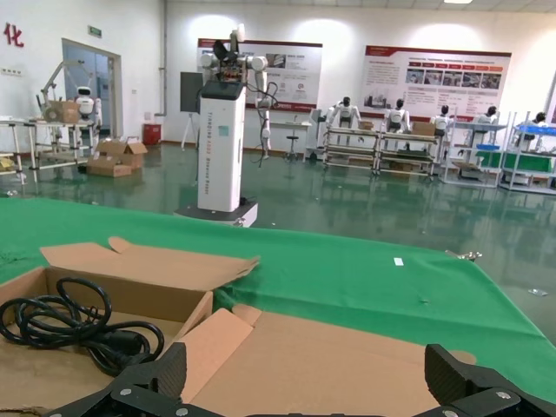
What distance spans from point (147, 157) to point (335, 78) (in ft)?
12.49

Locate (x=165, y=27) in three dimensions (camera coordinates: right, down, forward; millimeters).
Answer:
(-2303, -3690, 6792)

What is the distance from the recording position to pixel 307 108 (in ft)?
22.01

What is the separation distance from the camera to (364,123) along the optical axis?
6.37m

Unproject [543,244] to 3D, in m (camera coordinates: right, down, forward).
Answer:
(2.546, 0.329, 3.251)

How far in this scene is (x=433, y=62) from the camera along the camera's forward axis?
20.307 feet

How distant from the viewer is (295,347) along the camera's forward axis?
404 mm

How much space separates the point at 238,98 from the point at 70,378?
2285 mm

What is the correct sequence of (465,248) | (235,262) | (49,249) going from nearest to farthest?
(49,249)
(235,262)
(465,248)

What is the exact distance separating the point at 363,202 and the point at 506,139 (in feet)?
11.18

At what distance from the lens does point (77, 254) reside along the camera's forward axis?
1.750 feet

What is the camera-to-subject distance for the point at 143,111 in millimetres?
6728

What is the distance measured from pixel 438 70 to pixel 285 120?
9.744 ft

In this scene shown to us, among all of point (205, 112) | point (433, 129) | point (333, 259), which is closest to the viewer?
point (333, 259)

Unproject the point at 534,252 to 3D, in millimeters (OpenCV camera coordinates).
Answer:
(2324, 382, 3069)

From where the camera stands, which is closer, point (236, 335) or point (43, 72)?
point (236, 335)

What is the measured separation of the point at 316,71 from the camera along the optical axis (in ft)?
21.38

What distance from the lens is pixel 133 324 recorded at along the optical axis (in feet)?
1.25

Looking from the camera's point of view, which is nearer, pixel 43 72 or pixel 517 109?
pixel 43 72

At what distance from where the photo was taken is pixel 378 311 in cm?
51.3

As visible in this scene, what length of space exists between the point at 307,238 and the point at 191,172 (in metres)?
4.64

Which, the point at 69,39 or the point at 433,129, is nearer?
the point at 69,39

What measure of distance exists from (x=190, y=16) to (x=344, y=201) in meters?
5.11
